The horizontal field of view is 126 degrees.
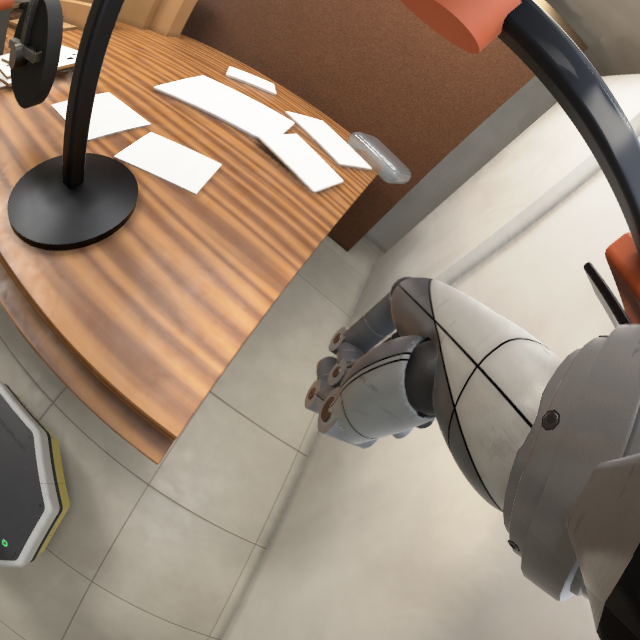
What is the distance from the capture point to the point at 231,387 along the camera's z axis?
1.15 meters

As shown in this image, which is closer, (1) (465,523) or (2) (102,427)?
(1) (465,523)

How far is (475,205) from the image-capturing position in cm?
124.6

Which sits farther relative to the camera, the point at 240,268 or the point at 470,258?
the point at 470,258

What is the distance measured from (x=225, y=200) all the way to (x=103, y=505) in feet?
3.32

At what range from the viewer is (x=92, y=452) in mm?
703

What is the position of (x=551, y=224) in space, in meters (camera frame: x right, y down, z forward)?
(0.797, -0.329, 0.743)

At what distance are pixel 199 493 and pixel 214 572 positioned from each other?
12.42 inches

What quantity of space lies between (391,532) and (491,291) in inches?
31.20

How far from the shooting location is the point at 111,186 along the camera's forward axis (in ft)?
1.26

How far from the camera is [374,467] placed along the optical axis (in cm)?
78.6

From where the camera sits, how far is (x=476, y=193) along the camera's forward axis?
1.33 meters

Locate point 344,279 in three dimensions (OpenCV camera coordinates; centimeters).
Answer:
(16.7, -27.5, 196.2)

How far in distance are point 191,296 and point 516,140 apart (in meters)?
1.95

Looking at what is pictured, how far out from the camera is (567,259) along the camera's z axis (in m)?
0.60

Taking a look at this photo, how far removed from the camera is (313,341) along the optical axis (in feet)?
5.02

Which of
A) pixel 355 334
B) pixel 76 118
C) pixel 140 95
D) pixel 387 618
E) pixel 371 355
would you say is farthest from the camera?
pixel 140 95

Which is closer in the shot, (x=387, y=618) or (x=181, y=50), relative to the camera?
(x=387, y=618)

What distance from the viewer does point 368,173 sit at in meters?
1.20

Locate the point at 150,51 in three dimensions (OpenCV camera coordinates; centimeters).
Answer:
(-81.5, -129.1, 79.6)

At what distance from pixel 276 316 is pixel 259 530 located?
3.292 feet

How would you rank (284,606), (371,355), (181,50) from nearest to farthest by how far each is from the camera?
1. (371,355)
2. (284,606)
3. (181,50)

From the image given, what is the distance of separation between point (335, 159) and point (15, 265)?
42.29 inches
